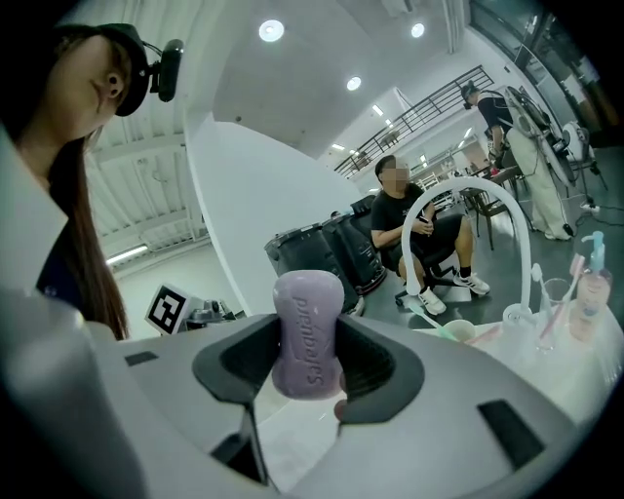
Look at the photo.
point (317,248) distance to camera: 132.5 centimeters
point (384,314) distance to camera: 116.9 centimeters
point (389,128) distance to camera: 430.1 centimeters
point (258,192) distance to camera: 174.0 centimeters
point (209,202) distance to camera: 73.9 centimeters
